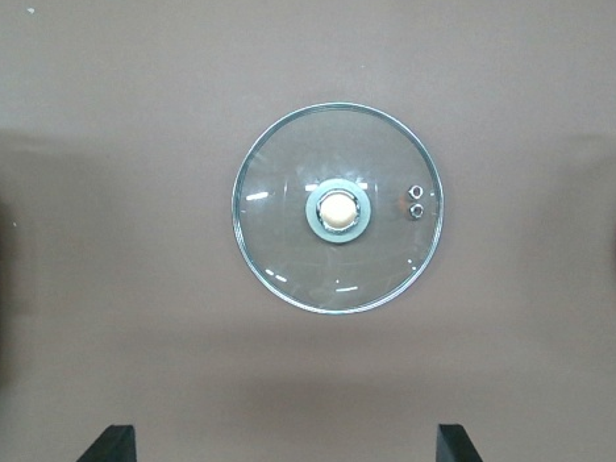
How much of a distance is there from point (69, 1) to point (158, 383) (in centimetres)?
45.3

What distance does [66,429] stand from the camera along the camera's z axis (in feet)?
2.024

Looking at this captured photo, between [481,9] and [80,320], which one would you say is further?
[80,320]

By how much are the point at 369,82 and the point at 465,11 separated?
0.431 feet

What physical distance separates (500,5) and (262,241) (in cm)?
37.4

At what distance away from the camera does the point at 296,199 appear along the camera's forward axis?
0.587m

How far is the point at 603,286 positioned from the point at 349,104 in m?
0.357

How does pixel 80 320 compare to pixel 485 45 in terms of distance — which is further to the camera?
pixel 80 320

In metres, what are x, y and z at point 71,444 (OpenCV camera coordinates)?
(-0.288, 0.260, 0.618)

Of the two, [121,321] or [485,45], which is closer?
[485,45]

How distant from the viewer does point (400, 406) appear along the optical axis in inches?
23.33

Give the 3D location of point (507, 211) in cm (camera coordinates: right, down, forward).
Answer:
(22.7, -2.2, 57.5)

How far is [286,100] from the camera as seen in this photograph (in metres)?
0.582

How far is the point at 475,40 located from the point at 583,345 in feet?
1.214

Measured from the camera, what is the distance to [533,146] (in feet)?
1.867

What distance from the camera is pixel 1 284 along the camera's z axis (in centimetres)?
61.2

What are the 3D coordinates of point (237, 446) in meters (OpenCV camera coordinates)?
(-0.084, 0.259, 0.606)

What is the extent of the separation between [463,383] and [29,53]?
2.073 ft

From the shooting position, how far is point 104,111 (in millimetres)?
594

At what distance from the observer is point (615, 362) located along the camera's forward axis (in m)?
0.576

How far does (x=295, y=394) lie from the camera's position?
599 mm
